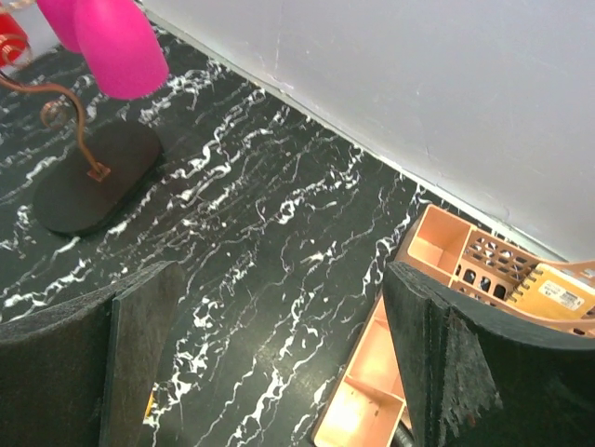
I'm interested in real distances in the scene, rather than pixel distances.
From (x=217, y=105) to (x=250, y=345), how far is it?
1.376ft

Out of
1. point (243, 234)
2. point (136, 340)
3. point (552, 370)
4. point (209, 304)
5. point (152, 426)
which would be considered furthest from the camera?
point (243, 234)

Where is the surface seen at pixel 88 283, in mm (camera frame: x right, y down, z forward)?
(-291, 79, 505)

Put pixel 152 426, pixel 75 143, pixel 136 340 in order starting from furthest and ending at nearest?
pixel 75 143, pixel 152 426, pixel 136 340

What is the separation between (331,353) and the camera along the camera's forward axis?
0.49 m

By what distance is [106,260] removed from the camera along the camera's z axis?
52.0 centimetres

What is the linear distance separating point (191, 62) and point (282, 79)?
0.18 m

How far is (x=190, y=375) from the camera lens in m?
0.46

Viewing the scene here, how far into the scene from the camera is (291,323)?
1.640ft

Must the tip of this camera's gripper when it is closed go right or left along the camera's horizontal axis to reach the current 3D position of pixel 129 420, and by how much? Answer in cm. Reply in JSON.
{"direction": "left", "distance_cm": 4.1}

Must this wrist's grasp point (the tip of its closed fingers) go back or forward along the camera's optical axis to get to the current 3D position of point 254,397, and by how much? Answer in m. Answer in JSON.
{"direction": "forward", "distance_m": 0.308}

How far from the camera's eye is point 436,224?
0.52 metres

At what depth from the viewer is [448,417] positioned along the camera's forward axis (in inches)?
3.58

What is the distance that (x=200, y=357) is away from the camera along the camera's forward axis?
0.47 m

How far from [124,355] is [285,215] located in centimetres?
47.2

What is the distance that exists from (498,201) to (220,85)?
526 millimetres

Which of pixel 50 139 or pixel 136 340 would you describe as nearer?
pixel 136 340

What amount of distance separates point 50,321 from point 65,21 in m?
0.44

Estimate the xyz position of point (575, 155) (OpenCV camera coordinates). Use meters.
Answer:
(0.353, -0.091, 0.461)

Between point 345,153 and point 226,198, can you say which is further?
point 345,153

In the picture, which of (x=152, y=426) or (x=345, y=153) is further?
(x=345, y=153)

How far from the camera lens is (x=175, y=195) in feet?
1.88

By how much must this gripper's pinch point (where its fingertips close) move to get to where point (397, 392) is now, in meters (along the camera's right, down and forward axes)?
(0.125, 0.178, 0.278)

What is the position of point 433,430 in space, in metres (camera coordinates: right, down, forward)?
(0.037, 0.056, 0.100)

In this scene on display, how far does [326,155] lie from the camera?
24.57 inches

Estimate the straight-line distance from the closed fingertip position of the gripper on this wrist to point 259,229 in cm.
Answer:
41.1

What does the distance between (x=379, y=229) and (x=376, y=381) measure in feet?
0.73
